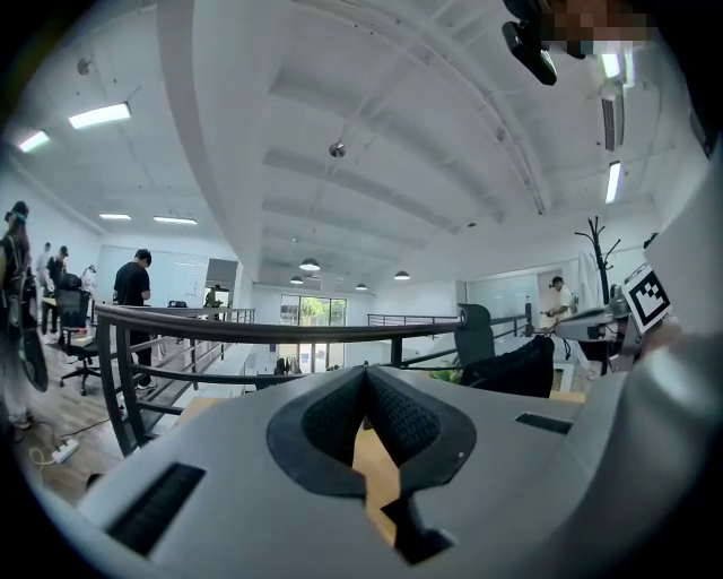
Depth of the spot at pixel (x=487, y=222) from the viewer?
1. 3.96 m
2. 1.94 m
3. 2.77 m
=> 1. 3.96 m
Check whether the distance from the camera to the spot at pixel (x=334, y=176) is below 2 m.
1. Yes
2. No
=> 2. No
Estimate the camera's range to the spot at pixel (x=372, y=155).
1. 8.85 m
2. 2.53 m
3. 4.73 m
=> 2. 2.53 m
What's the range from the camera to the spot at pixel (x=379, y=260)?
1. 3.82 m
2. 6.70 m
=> 2. 6.70 m
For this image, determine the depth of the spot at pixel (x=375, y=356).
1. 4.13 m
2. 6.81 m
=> 2. 6.81 m
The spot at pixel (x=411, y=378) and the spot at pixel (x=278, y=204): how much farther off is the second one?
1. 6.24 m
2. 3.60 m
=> 2. 3.60 m
